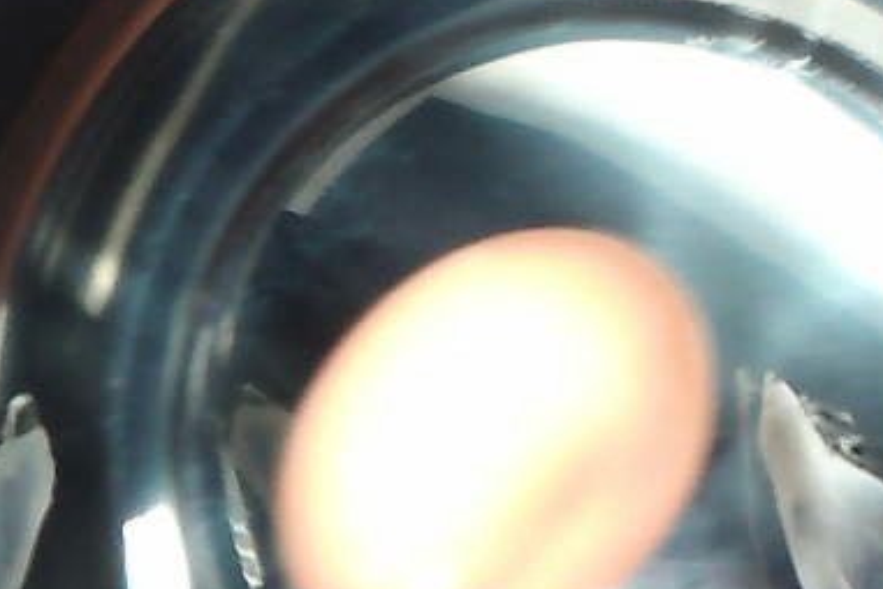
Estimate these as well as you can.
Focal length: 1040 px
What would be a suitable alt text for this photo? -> A blurry, brightly lit egg rests in a shiny, round, dark-looking dish.
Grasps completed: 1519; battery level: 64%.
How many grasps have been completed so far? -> 1519 grasps have been completed.
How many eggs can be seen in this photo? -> There is one egg.
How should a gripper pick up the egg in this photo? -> Gently, with a light grip
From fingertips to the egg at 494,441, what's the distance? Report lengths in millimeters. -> 29
